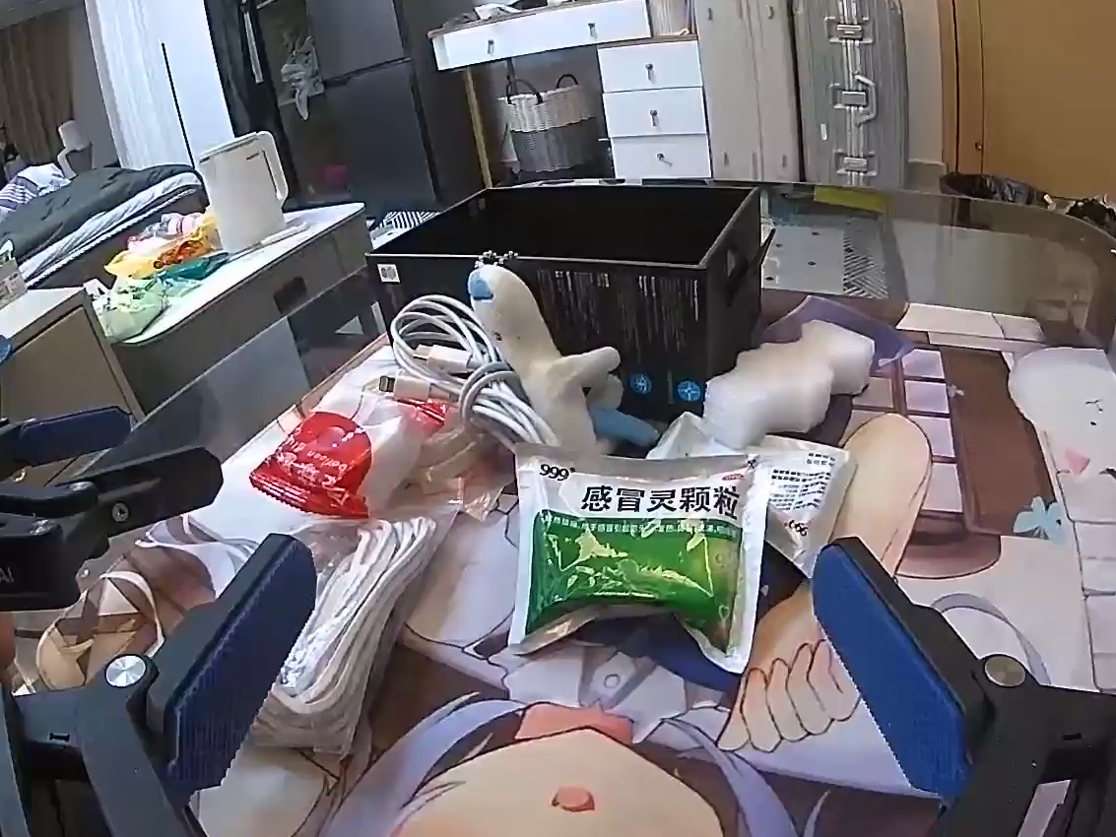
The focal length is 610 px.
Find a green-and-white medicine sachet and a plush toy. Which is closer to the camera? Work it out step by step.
Green-and-white medicine sachet: pixel (635, 550), depth ≈ 17.3 cm
Plush toy: pixel (537, 344), depth ≈ 23.6 cm
Depths: 17.3 < 23.6
Closer: green-and-white medicine sachet
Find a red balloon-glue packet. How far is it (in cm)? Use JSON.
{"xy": [320, 462], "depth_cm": 21.3}
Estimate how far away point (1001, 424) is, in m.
0.22
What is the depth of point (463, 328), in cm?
26.9
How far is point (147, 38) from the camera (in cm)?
240.4
